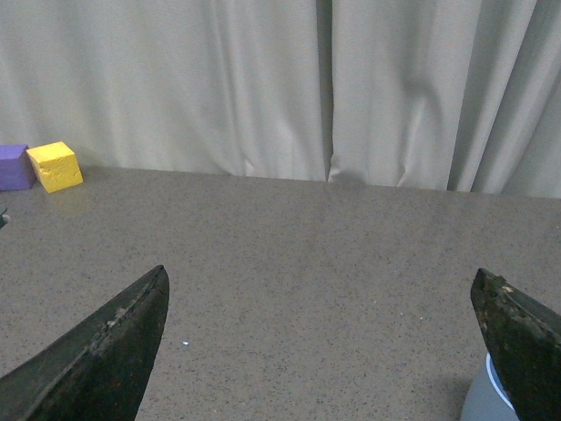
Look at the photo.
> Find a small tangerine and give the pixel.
not visible
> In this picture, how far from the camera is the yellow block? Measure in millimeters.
about 605 mm
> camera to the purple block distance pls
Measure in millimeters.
about 597 mm
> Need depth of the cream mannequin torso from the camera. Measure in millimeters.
no cream mannequin torso in this image
